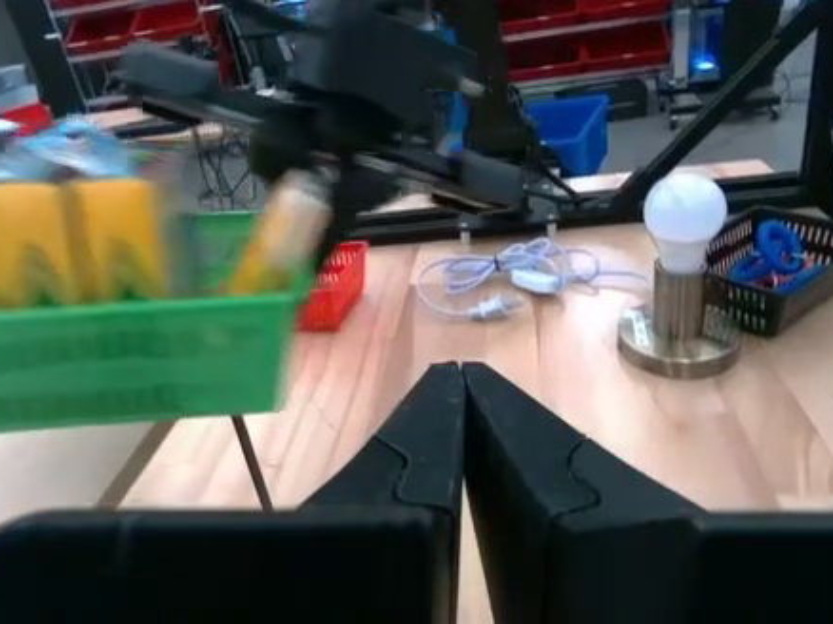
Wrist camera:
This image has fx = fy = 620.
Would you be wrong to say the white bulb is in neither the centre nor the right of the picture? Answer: yes
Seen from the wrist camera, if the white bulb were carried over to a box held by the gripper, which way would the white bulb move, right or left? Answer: left
